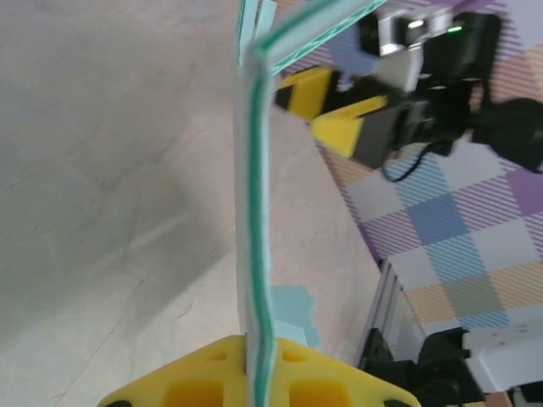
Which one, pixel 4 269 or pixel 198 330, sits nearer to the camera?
pixel 4 269

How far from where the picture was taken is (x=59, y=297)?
9.63 inches

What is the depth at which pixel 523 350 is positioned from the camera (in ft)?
1.39

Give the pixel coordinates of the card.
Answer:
(257, 223)

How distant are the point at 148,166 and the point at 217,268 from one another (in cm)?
11.9

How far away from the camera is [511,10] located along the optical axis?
593 mm

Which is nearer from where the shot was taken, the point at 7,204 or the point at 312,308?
the point at 7,204

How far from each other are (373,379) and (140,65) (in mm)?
397

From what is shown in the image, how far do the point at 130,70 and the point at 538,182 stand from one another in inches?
25.95

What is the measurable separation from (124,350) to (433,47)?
380 millimetres

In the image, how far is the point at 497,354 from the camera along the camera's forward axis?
436mm

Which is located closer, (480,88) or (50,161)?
(50,161)

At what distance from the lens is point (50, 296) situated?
0.24 meters

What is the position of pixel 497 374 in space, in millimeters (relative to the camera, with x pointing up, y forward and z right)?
(-194, 437, 256)

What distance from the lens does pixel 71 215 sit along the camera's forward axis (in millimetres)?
273

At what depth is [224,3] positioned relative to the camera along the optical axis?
0.61 meters

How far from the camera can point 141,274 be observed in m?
0.30

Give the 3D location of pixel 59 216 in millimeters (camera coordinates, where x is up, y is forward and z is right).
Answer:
(-9, 264, -151)
